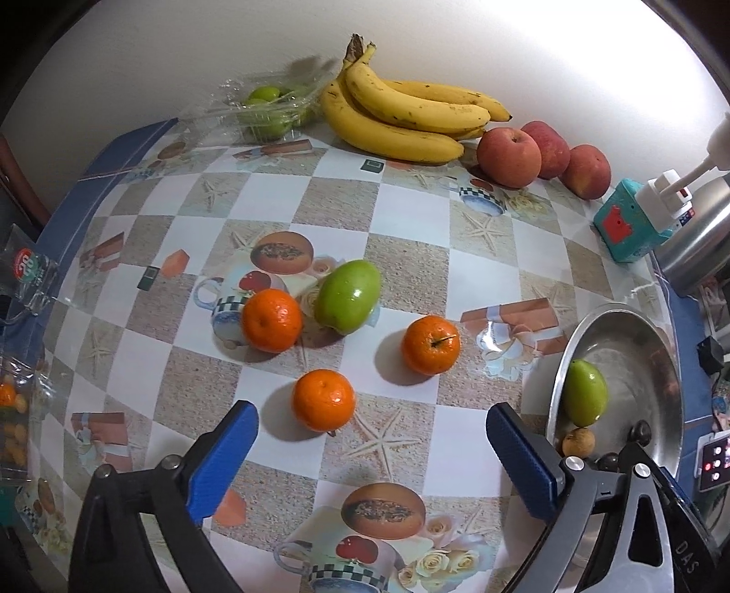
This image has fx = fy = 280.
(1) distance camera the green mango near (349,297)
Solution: 166 mm, roughly.
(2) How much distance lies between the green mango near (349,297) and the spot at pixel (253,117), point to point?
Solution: Looks like 262 mm.
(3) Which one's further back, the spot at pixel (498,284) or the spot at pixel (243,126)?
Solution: Probably the spot at pixel (243,126).
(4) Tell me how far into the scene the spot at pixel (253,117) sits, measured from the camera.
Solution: Roughly 239 mm.
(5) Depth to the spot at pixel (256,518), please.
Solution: The depth is 138 mm.
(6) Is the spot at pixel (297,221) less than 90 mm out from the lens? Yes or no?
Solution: No.
